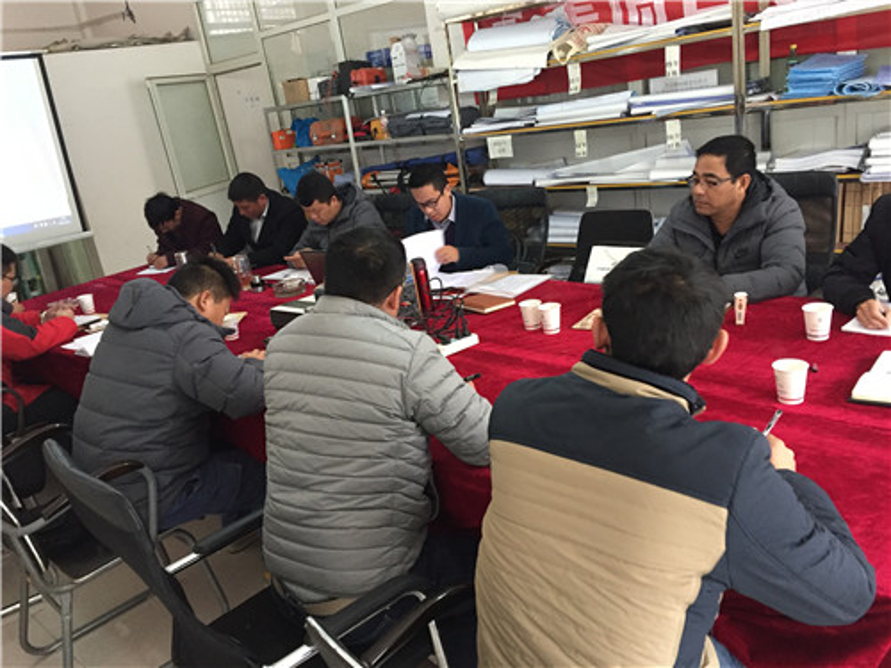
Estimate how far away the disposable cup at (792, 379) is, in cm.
164.8
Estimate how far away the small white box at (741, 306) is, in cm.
217.8
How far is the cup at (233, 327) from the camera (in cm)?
284.0
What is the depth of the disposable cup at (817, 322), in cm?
185.4
